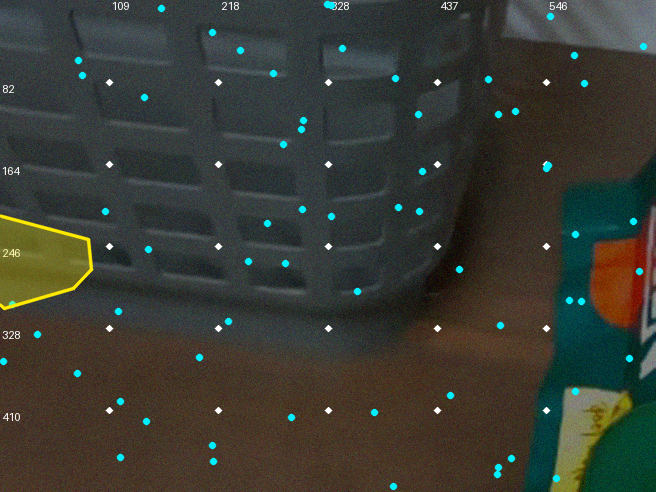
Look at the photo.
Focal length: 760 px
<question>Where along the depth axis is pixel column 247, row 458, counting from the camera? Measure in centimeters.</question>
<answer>29.0 cm</answer>
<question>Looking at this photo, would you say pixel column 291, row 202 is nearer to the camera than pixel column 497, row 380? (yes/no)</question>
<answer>Yes</answer>
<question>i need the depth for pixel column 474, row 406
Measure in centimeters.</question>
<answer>30.1 cm</answer>
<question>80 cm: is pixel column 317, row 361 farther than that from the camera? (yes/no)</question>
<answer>No</answer>
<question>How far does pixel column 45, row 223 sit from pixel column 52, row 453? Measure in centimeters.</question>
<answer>8.5 cm</answer>
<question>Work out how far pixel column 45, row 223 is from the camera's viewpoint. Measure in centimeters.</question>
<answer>29.4 cm</answer>
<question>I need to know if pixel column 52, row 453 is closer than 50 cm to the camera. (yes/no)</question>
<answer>Yes</answer>
